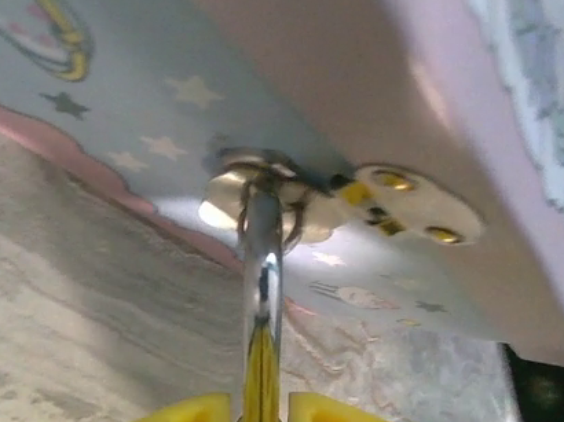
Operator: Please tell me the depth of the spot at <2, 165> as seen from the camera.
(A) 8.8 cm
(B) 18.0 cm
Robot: A
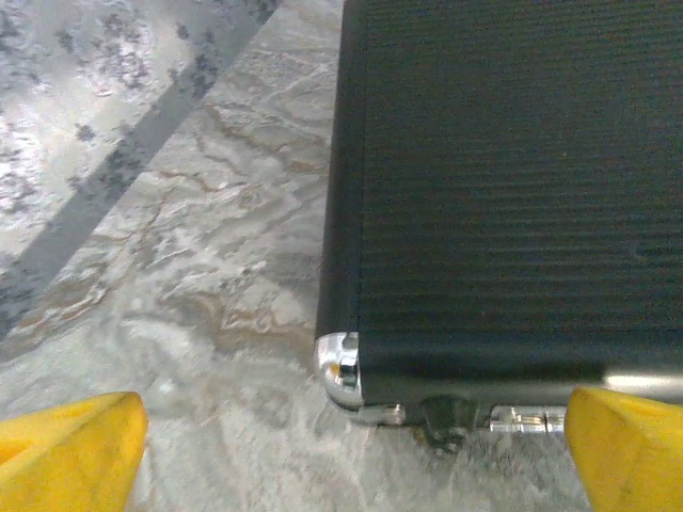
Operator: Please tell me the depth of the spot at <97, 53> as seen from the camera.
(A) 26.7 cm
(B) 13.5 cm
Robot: A
